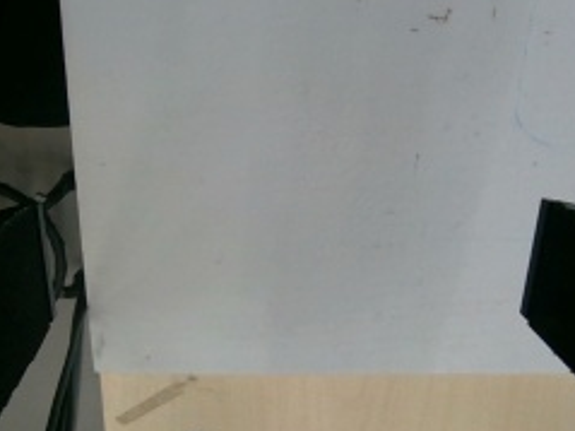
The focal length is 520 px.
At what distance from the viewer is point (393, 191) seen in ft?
1.261

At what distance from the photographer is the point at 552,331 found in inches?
3.96

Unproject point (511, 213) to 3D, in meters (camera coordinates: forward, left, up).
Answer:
(0.402, -0.162, 0.002)

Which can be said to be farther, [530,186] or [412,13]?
[530,186]

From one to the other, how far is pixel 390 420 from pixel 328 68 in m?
0.331

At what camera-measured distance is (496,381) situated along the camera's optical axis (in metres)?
0.495

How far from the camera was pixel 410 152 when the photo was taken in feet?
1.228

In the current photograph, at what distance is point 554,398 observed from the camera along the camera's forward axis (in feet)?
1.671

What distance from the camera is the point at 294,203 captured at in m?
0.380

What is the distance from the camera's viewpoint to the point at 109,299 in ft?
1.297

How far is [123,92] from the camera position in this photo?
33.4 cm

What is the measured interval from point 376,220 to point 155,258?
166mm

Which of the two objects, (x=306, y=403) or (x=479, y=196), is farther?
(x=306, y=403)

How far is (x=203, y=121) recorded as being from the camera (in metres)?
0.348

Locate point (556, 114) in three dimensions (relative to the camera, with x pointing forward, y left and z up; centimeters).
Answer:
(37.6, -18.3, 7.0)

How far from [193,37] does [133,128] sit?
73 mm

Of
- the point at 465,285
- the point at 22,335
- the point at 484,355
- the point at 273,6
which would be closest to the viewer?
the point at 22,335

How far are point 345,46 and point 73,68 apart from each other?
17.8 cm

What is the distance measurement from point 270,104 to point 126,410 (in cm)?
30.9

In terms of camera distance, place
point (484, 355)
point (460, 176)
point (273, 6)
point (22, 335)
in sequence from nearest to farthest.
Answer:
point (22, 335) → point (273, 6) → point (460, 176) → point (484, 355)

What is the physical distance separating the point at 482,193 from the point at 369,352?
0.154m

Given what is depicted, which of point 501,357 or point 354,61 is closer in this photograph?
point 354,61

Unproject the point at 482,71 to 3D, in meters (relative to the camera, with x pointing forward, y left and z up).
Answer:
(0.357, -0.128, 0.096)
